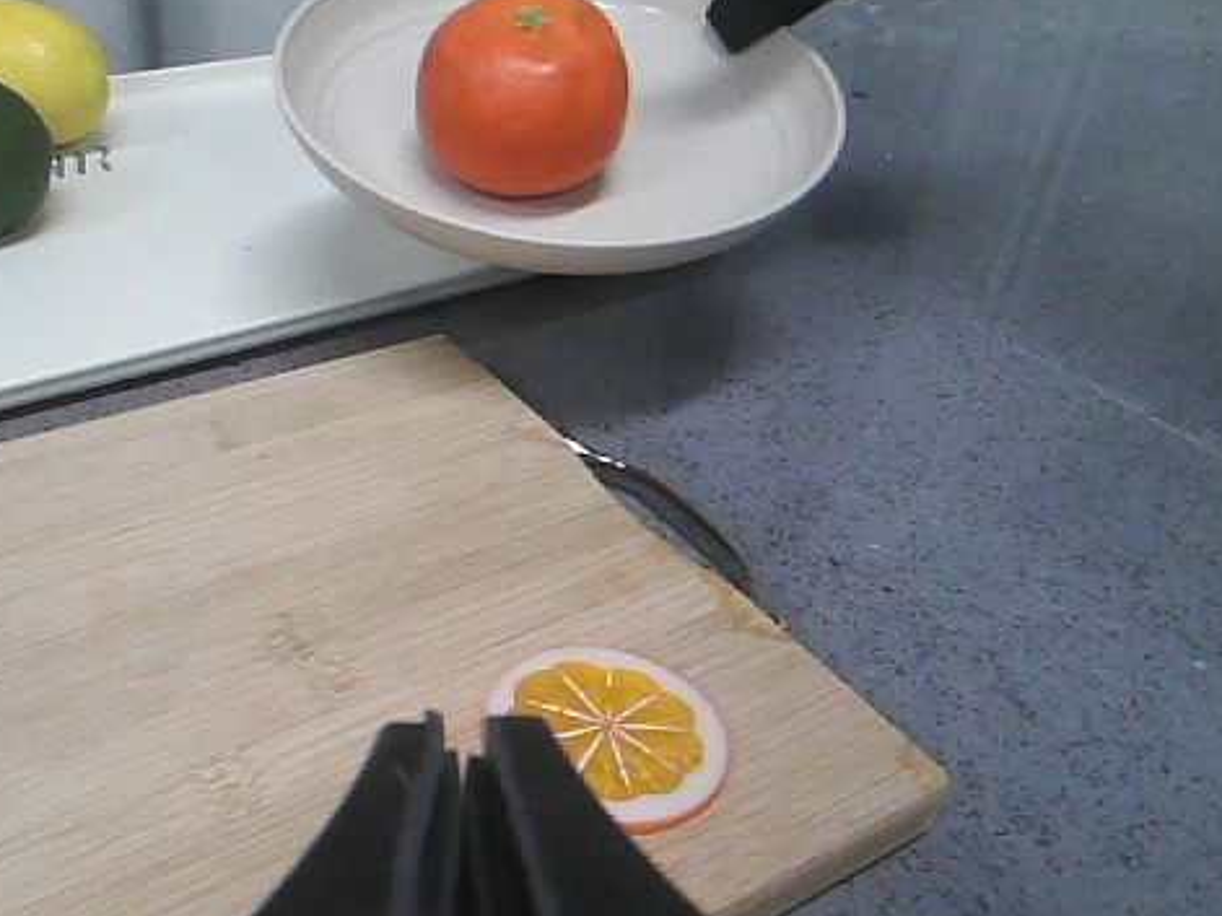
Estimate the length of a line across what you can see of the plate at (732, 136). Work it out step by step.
Actual size ≈ 19.2 cm
Opposite edges: (279, 96), (844, 123)
Size in pixels = sqrt((844 - 279)^2 + (123 - 96)^2) = 566 px
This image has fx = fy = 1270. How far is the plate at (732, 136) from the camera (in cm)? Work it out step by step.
Distance = focal length * actual size / size in pixels = 1270 * 19.2 / 566 = 43.1 cm
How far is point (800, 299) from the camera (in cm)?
53.4
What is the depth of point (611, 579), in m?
0.357
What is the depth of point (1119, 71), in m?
0.803
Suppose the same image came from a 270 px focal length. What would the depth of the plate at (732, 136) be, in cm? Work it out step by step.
Distance = focal length * actual size / size in pixels = 270 * 19.2 / 566 = 9.2 cm
